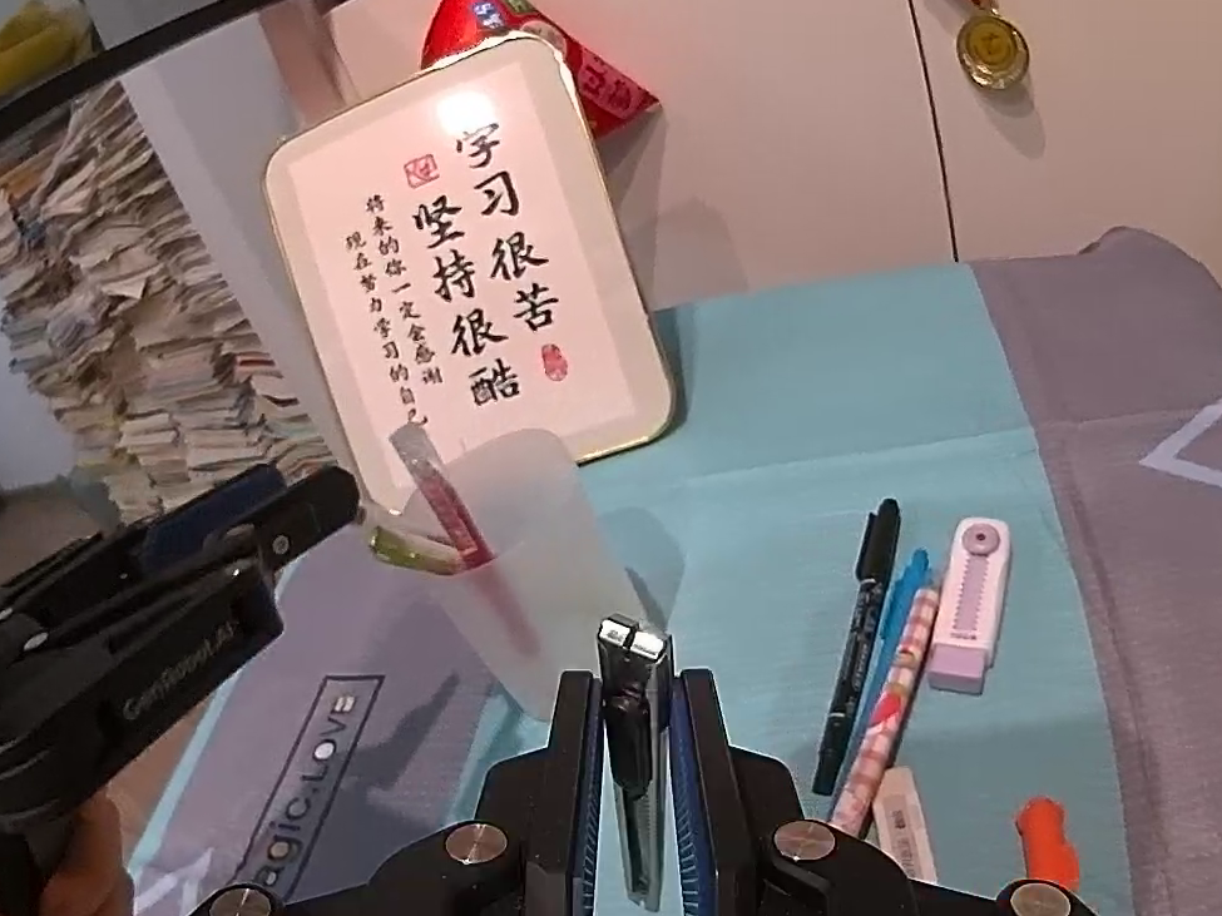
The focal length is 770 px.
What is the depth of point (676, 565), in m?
0.355
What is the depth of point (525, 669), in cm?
28.7
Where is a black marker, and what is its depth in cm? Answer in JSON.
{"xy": [885, 526], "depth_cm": 32.2}
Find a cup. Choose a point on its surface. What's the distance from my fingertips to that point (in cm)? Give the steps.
Where the fingertips would meet: at (638, 705), depth: about 12.9 cm
Cup: at (529, 612), depth: about 26.6 cm
Ahead = object depth - fingertip depth = 26.6 - 12.9 = 13.7 cm
Right of the fingertips: about -3.7 cm
Down from the fingertips: about 0.5 cm
Total distance = sqrt(ahead^2 + right^2 + down^2) = sqrt(13.7^2 + (-3.7)^2 + 0.5^2) = 14.2 cm
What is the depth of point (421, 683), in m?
0.350
